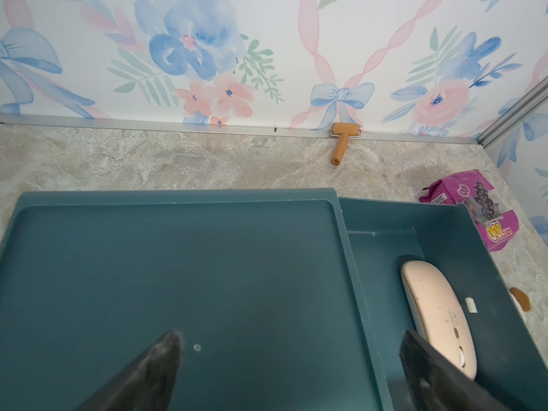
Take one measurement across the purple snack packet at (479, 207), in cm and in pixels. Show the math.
True size ≈ 17.4 cm
Edges: (440, 179), (515, 233)
Size in the image = sqrt((515 - 440)^2 + (233 - 179)^2) = 92 px
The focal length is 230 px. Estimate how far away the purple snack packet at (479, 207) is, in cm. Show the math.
Depth = focal length * true size / size in the image = 230 * 17.4 / 92 = 43.5 cm
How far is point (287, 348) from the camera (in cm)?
12.9
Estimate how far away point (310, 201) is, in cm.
17.3
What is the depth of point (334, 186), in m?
0.473
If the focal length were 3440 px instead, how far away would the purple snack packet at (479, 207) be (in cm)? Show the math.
Depth = focal length * true size / size in the image = 3440 * 17.4 / 92 = 650.6 cm
